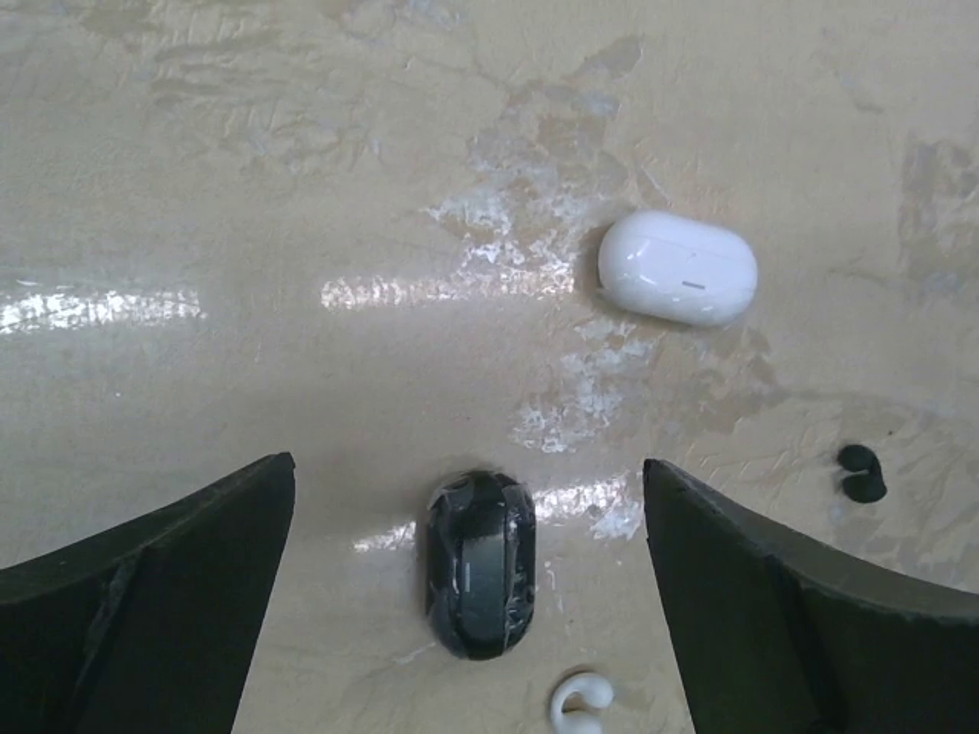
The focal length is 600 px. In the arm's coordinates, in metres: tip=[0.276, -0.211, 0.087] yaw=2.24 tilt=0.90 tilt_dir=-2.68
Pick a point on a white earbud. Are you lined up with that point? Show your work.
White earbud: at (597, 691)
Spot straight below the gripper: (421, 442)
Error right in the picture ~ 0.069 m
Error up in the picture ~ -0.099 m
Picture right, in the arm's axes = (cos(yaw), sin(yaw)) = (cos(2.24), sin(2.24)) = (-0.620, 0.784)
Picture up, in the arm's axes = (-sin(yaw), cos(yaw)) = (-0.784, -0.620)
Move = error right * picture right + error up * picture up = 0.069 * (-0.620, 0.784) + (-0.099) * (-0.784, -0.620) = (0.035, 0.115) m
New position = tip + move = (0.276, -0.211) + (0.035, 0.115) = (0.311, -0.096) m
Distance to move = sqrt(0.035**2 + 0.115**2) = 0.120 m
Lined up (within 0.02 m)? 0.120 >= 0.02, so no
